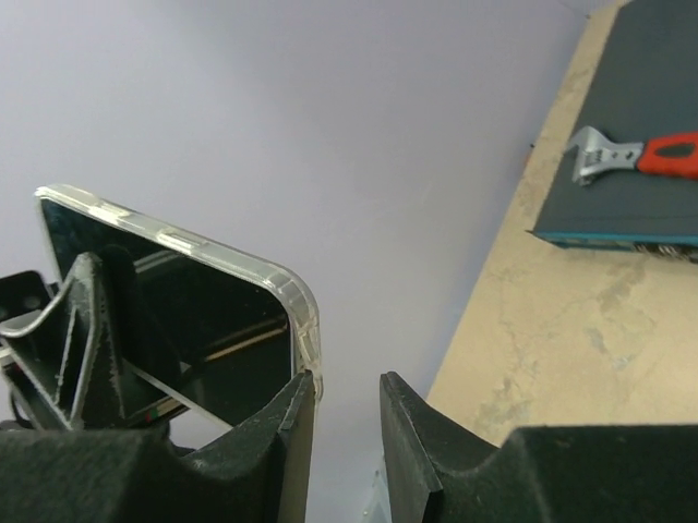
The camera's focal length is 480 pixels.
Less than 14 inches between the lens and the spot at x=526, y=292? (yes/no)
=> No
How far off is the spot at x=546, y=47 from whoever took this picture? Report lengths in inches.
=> 28.7 inches
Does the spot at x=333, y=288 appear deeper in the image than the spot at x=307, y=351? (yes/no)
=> Yes
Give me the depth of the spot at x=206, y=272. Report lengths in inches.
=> 6.2 inches
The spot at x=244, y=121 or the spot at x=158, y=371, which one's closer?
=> The spot at x=158, y=371
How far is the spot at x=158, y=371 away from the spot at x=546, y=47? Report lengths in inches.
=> 29.7 inches
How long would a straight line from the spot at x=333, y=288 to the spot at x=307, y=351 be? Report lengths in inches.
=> 23.1 inches
